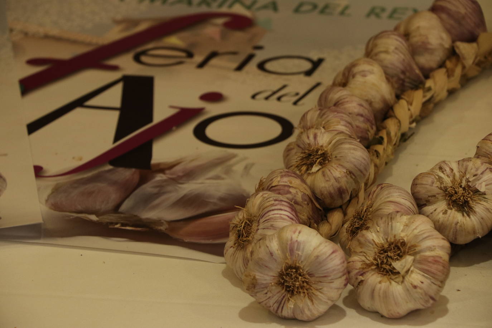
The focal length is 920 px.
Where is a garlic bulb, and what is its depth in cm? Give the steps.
Pixel: (399, 265)
Endpoints: (364, 308), (431, 222)
Size in pixels = √((431 − 364)² + (308 − 222)²) = 109 px
True size ≈ 5.8 cm
Depth = focal length × true size ÷ size in pixels = 920 × 5.8 ÷ 109 = 49.0 cm
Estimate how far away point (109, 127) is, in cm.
71.2
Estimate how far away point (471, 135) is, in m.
0.656
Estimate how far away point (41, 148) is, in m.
0.686
